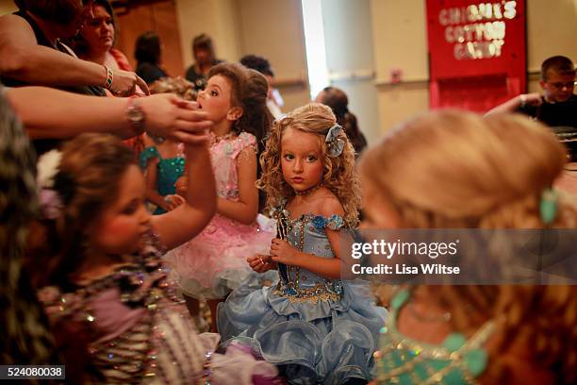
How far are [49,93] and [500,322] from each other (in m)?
0.66

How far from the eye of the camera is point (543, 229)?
61 cm

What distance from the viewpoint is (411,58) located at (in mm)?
1163

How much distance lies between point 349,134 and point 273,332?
554 mm

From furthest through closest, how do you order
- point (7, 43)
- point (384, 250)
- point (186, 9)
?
point (186, 9), point (7, 43), point (384, 250)

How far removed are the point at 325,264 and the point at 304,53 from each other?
579 mm

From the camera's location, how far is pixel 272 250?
1160mm

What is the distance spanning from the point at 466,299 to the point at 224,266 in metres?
0.86

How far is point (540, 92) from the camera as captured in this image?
3.38 ft

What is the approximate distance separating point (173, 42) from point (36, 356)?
2620mm

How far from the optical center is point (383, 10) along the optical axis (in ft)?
3.80

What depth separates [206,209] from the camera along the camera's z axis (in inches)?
32.9

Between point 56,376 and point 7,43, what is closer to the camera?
point 56,376

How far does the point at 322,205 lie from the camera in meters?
1.16

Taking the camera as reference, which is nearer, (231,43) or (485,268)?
(485,268)

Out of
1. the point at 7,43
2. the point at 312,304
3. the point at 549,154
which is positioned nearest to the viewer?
the point at 549,154

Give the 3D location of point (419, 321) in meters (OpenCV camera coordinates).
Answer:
(0.17, 0.17, 0.71)

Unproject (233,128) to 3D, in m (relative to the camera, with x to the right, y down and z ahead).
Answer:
(-0.14, -0.16, 1.36)

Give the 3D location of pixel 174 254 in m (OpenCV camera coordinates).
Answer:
(-0.31, 0.17, 1.44)

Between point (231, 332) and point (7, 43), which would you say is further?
point (231, 332)

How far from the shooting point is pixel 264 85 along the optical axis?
1.34 m

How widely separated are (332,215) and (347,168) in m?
0.11

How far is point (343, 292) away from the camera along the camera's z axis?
119 centimetres
